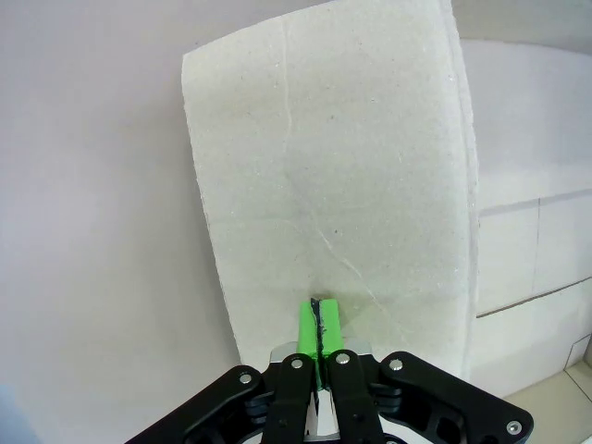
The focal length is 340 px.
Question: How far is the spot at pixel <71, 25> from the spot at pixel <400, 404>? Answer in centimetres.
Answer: 30.2

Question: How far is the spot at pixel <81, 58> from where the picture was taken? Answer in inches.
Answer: 7.4

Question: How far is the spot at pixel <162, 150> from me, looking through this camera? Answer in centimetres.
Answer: 20.8

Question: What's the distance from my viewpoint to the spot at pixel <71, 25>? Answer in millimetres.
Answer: 179

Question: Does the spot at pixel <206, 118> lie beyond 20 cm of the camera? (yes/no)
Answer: no

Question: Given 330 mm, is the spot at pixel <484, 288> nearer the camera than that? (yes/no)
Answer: yes

